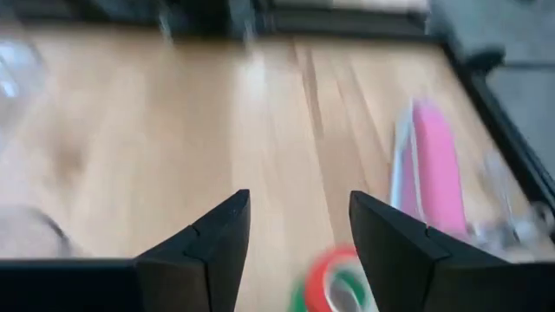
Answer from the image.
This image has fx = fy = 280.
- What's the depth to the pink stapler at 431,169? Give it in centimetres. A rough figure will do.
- 24 centimetres
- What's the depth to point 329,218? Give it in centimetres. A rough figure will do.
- 27 centimetres
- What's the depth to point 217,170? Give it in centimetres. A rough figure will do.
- 28 centimetres
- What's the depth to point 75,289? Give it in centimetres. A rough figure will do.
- 3 centimetres
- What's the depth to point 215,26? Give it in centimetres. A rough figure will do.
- 37 centimetres
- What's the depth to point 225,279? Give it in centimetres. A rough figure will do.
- 7 centimetres
